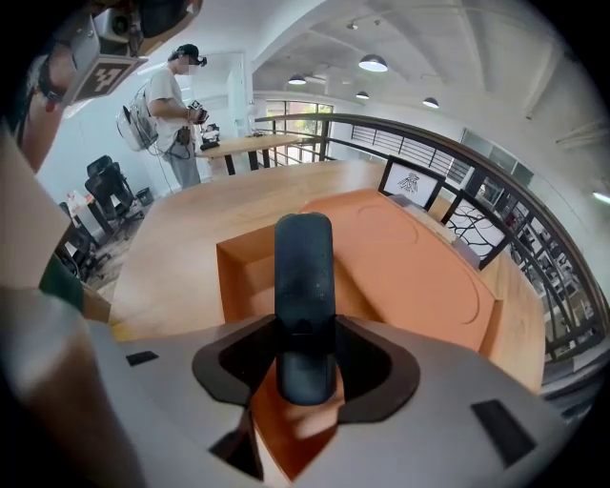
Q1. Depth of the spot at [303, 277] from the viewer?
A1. The estimated depth of the spot at [303, 277] from the camera is 9.6 centimeters.

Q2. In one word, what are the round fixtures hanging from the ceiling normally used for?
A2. Lighting

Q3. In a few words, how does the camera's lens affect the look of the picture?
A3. Fisheye distortion with dark corners

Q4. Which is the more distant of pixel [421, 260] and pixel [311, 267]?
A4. Of the pair pixel [421, 260] and pixel [311, 267], the one farther out is pixel [421, 260].

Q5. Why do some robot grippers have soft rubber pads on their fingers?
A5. The pads add friction and cushion objects so they can be held securely without damage.

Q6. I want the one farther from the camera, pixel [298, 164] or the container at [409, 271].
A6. Of pixel [298, 164] and the container at [409, 271], the one sitting further away is pixel [298, 164].

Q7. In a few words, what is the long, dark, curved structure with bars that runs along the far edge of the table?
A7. A metal railing

